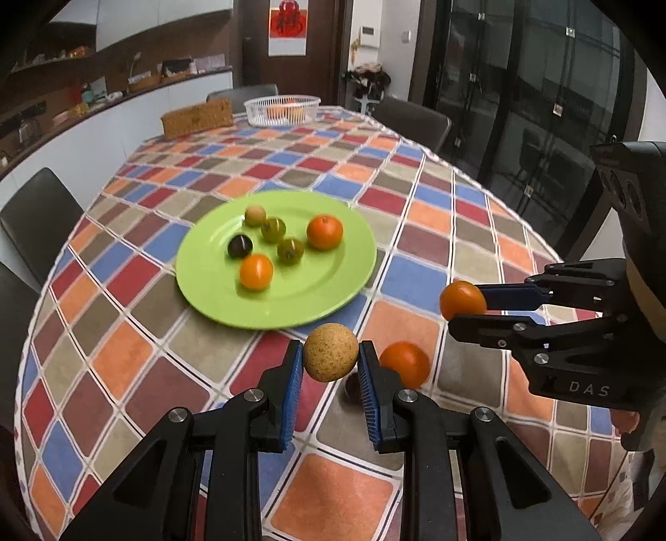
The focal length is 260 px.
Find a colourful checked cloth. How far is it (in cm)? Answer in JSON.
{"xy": [437, 249], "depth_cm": 30.7}
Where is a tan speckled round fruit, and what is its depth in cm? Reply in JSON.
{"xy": [331, 352], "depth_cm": 10.6}
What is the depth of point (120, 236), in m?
0.303
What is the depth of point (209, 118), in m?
0.666
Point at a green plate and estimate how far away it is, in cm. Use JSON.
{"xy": [316, 299], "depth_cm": 22.4}
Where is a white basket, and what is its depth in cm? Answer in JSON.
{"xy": [282, 109], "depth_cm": 62.3}
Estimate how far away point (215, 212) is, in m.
0.302
